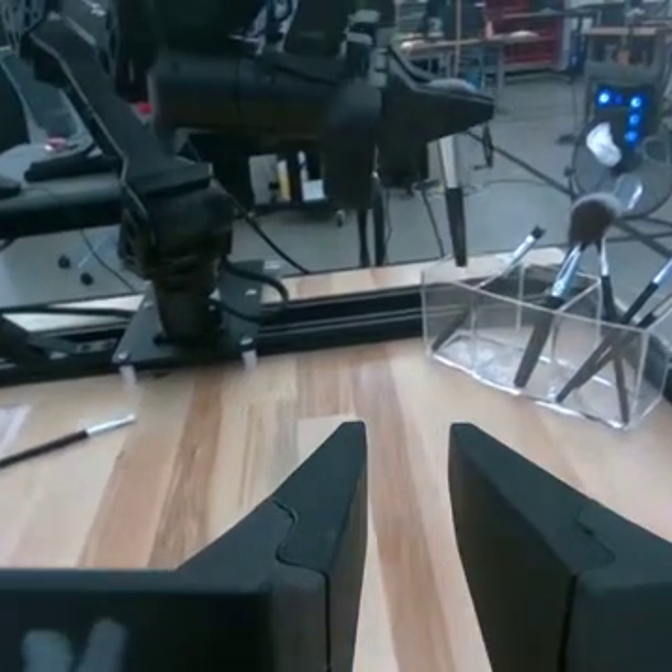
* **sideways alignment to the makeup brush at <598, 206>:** 16.4 cm to the right
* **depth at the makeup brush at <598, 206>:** 42.4 cm
